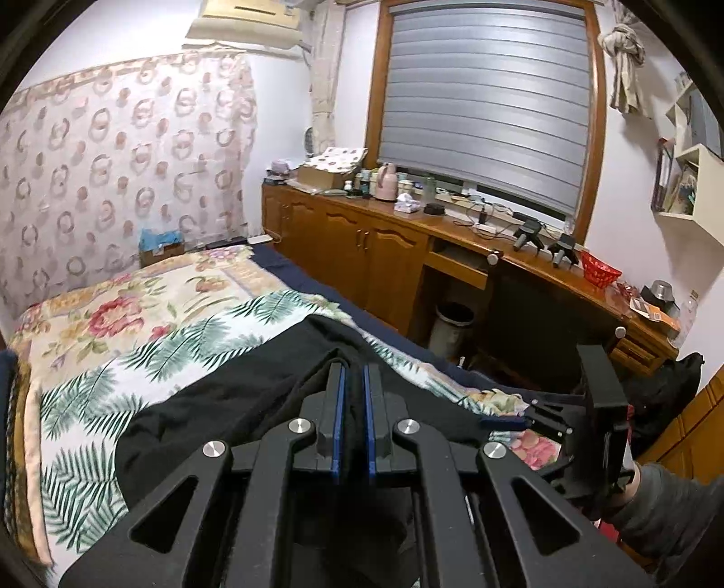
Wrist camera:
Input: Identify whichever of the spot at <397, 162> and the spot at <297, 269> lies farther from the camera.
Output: the spot at <397, 162>
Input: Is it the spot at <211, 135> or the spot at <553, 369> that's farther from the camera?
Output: the spot at <211, 135>
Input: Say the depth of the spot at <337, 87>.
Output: 169 cm
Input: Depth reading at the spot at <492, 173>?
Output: 133 cm
